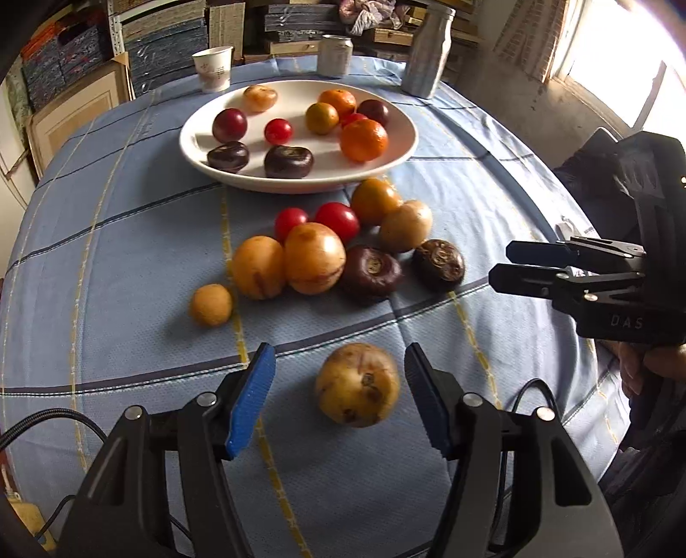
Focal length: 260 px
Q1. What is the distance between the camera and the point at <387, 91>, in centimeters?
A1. 38.9 cm

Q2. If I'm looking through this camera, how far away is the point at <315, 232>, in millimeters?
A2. 150 mm

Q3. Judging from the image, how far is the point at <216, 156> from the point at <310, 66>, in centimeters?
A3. 43.0 cm

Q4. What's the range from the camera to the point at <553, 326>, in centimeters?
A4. 18.8 cm

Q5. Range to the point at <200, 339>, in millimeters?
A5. 152 mm

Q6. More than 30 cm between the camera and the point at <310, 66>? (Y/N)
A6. Y

